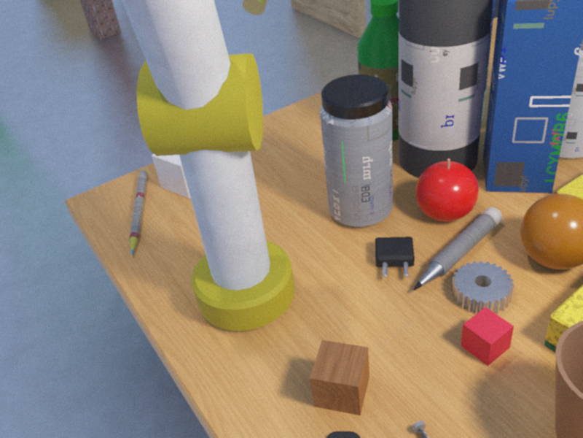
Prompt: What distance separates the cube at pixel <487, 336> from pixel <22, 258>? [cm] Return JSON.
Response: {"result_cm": 144.6}

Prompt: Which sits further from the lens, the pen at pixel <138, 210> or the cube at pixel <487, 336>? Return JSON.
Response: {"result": "pen"}

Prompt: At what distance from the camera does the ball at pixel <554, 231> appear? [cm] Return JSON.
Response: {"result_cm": 51.1}

